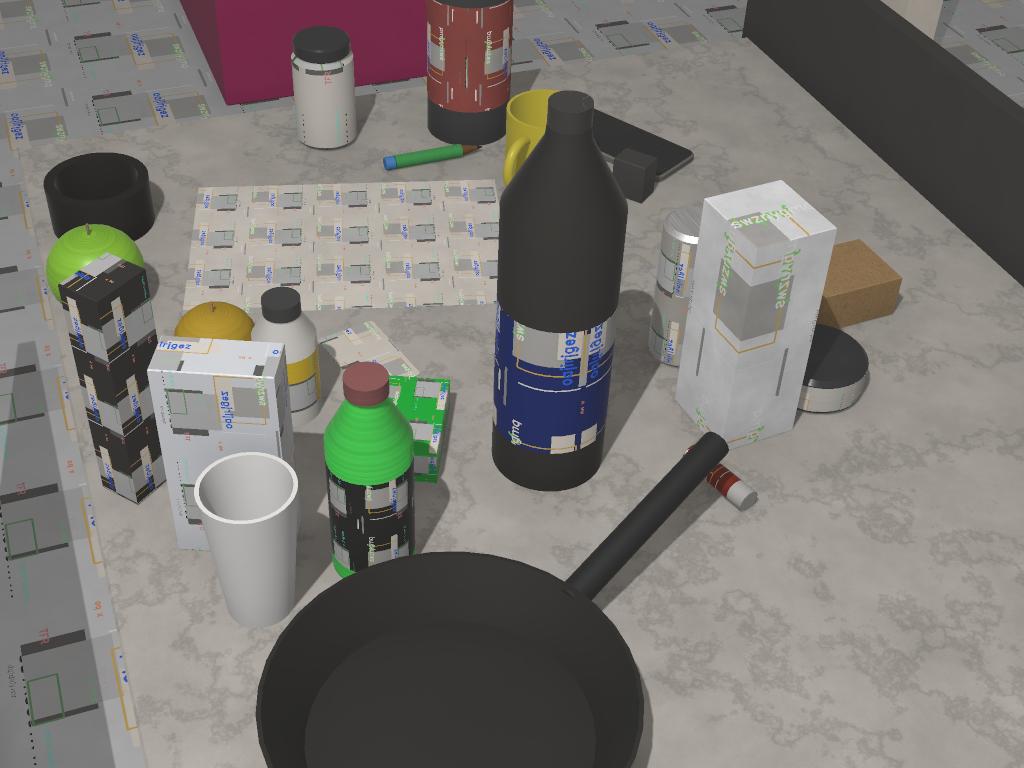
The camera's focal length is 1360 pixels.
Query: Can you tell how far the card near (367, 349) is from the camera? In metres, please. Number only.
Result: 1.174
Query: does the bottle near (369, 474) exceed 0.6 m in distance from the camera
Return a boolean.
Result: true
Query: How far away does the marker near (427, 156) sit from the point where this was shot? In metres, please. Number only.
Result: 1.402
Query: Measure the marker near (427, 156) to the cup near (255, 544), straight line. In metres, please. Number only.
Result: 0.630
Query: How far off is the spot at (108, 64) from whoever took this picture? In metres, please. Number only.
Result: 3.424
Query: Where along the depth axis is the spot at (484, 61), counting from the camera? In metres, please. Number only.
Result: 1.381
